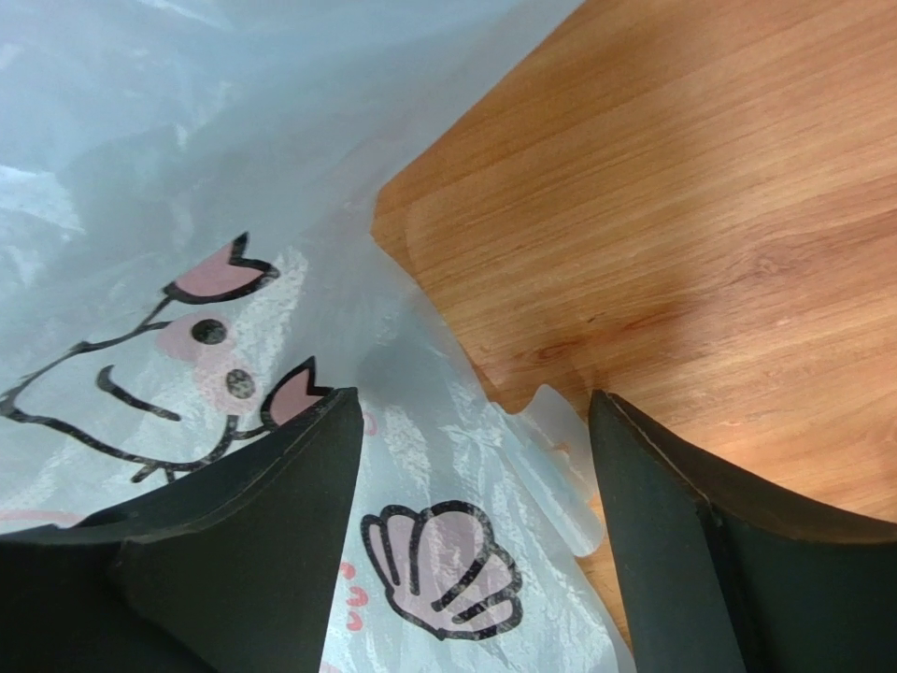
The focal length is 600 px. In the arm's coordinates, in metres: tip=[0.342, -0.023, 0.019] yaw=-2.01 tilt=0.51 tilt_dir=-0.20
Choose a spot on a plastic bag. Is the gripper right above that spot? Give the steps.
Plastic bag: pixel (31, 168)
Where the gripper would land: (480, 396)
Error right in the image ≈ -0.102 m
Error up in the image ≈ 0.057 m
Image right, in the arm's axes = (cos(yaw), sin(yaw)) = (cos(-2.01), sin(-2.01)) = (-0.425, -0.905)
Image up, in the arm's axes = (-sin(yaw), cos(yaw)) = (0.905, -0.425)
Move = error right × image right + error up × image up = -0.102 × (-0.425, -0.905) + 0.057 × (0.905, -0.425) = (0.095, 0.068) m
New position = tip + move = (0.342, -0.023) + (0.095, 0.068) = (0.437, 0.045) m
Distance to move = √(0.095² + 0.068²) = 0.117 m
Lined up (within 0.02 m)? 0.117 ≥ 0.02, so no
